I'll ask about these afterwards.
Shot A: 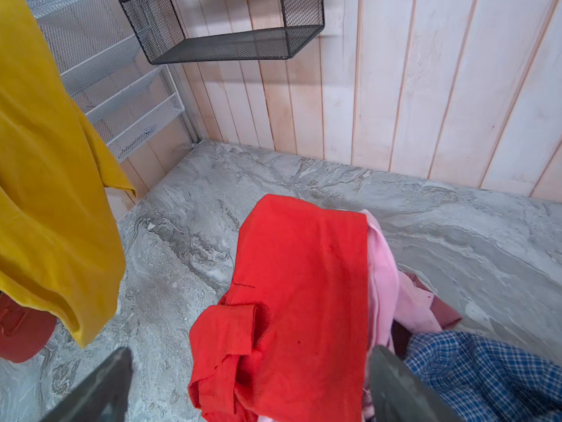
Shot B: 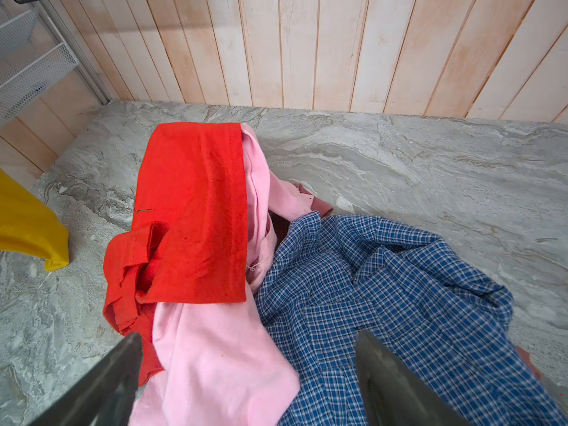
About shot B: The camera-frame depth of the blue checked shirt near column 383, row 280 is twenty-five centimetres.
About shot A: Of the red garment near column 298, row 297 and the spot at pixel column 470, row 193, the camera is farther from the spot at pixel column 470, row 193.
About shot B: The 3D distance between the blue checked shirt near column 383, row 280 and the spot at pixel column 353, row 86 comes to thirty-nine centimetres.
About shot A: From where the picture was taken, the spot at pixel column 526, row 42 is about thirty-seven centimetres away.
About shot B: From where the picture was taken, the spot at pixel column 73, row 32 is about fifty-two centimetres away.
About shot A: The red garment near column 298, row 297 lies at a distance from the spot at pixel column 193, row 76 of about sixty-three centimetres.
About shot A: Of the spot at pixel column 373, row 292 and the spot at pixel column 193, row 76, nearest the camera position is the spot at pixel column 373, row 292.
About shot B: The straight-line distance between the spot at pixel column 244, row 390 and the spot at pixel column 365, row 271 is sixteen centimetres.
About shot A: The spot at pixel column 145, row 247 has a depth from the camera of fifty-four centimetres.
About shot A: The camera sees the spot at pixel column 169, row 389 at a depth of thirty-five centimetres.
